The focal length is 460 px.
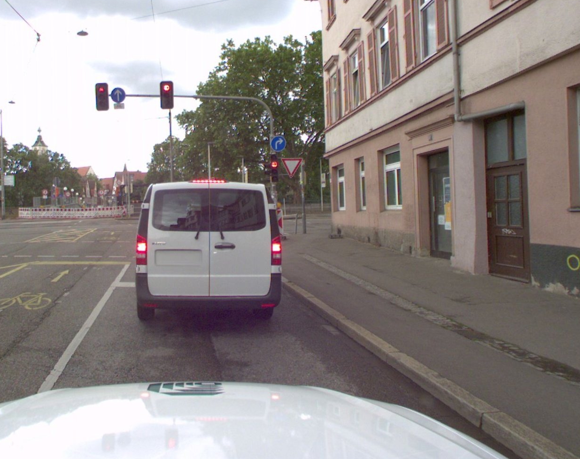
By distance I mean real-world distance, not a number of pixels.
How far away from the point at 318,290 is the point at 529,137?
4294 mm

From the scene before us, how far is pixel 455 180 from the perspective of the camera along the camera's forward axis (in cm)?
1078

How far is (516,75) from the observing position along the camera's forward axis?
8916 millimetres

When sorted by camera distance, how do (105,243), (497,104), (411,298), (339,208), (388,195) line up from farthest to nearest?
(339,208)
(105,243)
(388,195)
(497,104)
(411,298)

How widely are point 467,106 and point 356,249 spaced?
18.2 feet

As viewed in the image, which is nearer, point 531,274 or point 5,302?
point 5,302

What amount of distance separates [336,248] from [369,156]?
124 inches

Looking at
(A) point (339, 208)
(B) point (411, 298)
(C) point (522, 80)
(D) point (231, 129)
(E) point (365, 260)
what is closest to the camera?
(B) point (411, 298)

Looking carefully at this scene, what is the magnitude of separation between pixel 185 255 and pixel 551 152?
6.15 metres

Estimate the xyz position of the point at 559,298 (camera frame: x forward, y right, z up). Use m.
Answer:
(7.94, 3.76, -0.97)

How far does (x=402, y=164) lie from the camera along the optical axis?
13.3m

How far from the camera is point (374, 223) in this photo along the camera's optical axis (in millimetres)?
15524

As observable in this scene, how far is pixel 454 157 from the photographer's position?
10.8 m

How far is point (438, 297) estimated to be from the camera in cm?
794

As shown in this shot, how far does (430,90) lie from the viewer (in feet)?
38.0

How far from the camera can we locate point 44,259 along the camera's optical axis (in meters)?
11.5

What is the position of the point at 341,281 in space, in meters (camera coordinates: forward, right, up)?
(9.05, 0.83, -0.95)

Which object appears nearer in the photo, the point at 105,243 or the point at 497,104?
the point at 497,104

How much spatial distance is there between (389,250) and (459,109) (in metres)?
4.74

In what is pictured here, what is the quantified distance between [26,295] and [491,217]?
895 centimetres

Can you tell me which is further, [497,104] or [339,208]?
[339,208]

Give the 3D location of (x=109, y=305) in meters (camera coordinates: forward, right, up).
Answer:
(6.71, -2.83, -1.19)

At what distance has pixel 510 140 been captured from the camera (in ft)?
31.0
